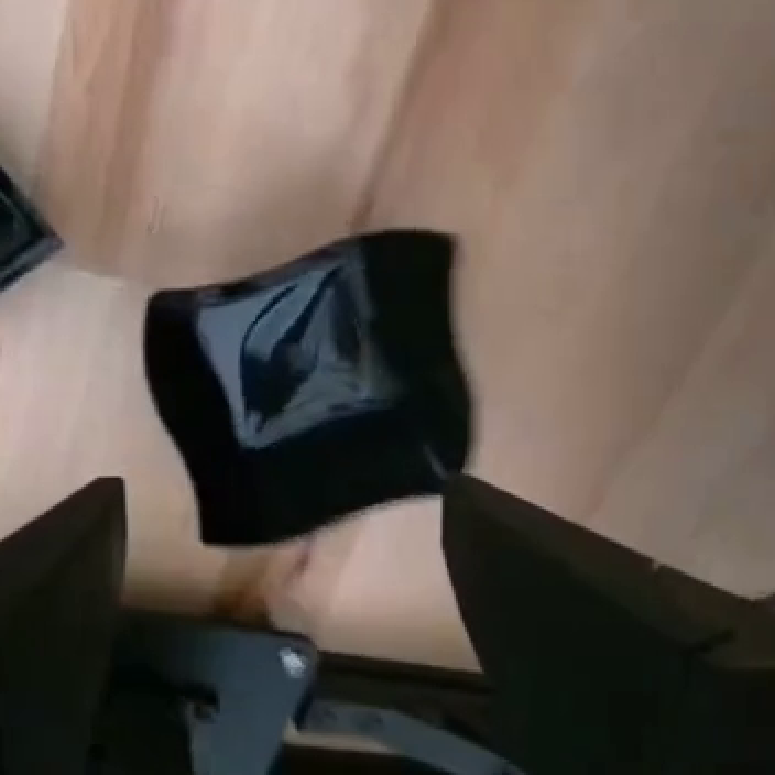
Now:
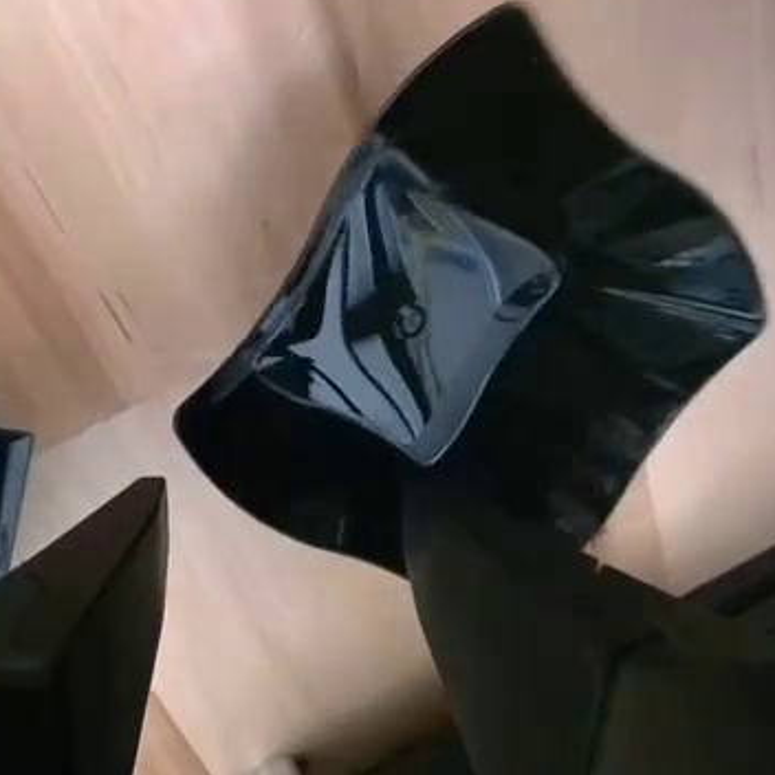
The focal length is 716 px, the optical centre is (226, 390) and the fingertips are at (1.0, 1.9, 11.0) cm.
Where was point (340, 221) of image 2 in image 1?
[292, 283]
